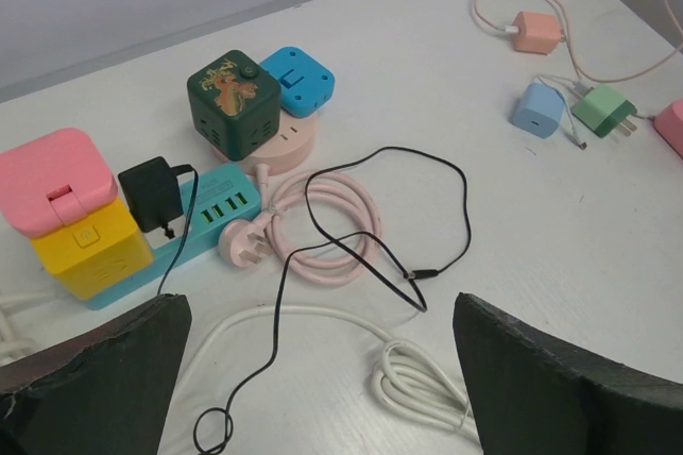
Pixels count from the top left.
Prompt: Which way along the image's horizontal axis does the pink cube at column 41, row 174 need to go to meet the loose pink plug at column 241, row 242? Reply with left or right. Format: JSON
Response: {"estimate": "right"}

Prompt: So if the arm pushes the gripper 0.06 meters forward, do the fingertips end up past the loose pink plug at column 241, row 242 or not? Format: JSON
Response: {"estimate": false}

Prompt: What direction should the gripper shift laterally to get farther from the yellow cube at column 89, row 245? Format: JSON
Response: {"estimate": "right"}

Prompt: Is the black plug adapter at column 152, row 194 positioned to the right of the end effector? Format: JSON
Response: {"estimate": false}

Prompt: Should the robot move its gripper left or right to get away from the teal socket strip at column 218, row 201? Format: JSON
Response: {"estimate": "right"}

